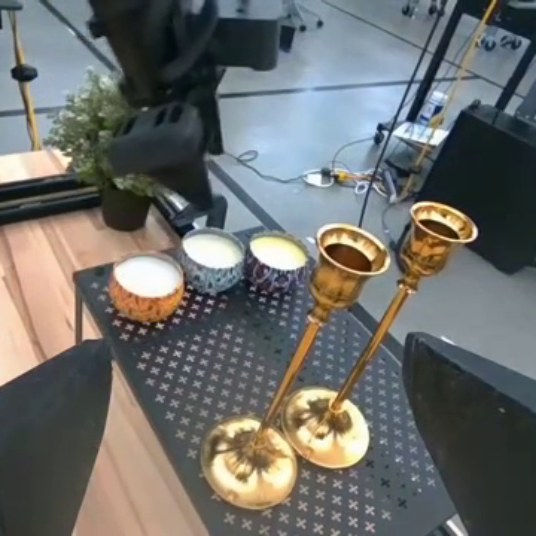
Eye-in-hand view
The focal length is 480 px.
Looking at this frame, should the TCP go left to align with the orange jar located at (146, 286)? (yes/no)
Yes
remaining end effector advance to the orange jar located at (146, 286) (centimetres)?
26.5 cm
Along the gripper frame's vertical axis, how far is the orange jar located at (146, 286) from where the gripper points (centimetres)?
Down by 9.3 cm
